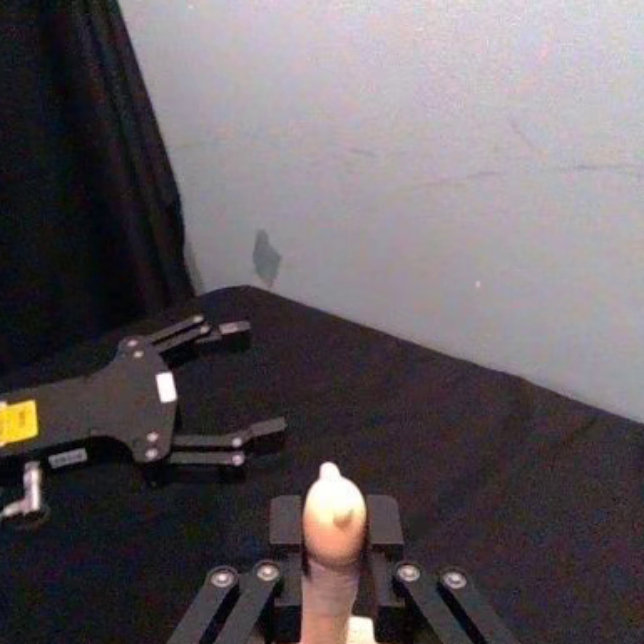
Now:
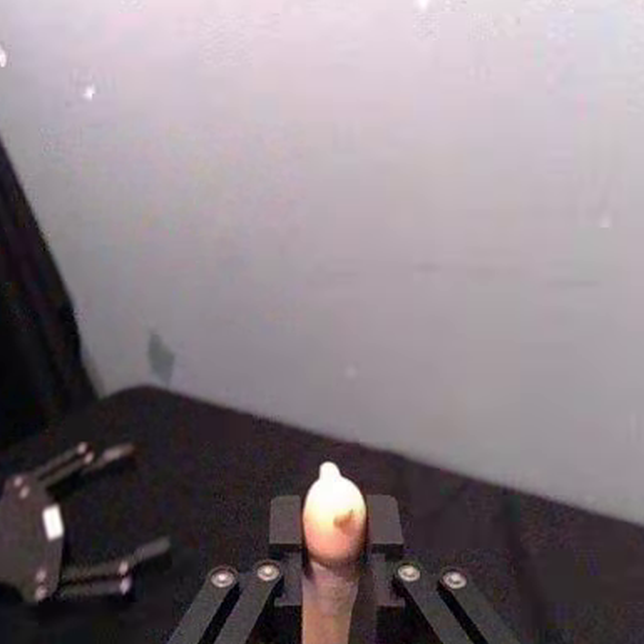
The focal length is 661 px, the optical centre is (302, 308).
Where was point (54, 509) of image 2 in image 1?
[167, 375]
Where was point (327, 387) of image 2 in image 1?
[446, 299]
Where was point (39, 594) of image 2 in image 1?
[150, 455]
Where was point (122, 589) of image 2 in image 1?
[236, 462]
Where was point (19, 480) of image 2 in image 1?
[133, 342]
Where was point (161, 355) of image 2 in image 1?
[266, 256]
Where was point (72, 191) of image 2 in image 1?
[193, 76]
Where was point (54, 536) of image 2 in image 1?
[167, 401]
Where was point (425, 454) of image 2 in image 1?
[550, 380]
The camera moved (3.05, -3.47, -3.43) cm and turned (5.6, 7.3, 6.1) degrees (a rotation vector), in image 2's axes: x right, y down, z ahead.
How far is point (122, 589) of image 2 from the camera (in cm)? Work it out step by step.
In image 1: (236, 462)
Lens distortion: small
Corrected for the turn = (236, 462) rotated by (-5.6, -7.3, -6.1) degrees = (168, 547)
Disparity in x = 168 - 122 = 46 px
Pixels from centre = 168 - 302 = -134 px
Depth = (focal length × move right - pixels from centre × move ahead) / disparity = (661 × 3.05 - (-134) × (-3.43)) / 46 = (2016.05 - 459.62) / 46 = 1556.43 / 46 = 33.8 cm
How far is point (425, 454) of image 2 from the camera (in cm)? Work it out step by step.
In image 1: (550, 380)
Lens distortion: small
Corrected for the turn = (550, 380) rotated by (-5.6, -7.3, -6.1) degrees = (470, 420)
Disparity in x = 470 - 425 = 45 px
Pixels from centre = 470 - 302 = 168 px
Depth = (focal length × move right - pixels from centre × move ahead) / disparity = (661 × 3.05 - 168 × (-3.43)) / 45 = (2016.05 - (-576.24)) / 45 = 2592.29 / 45 = 57.6 cm
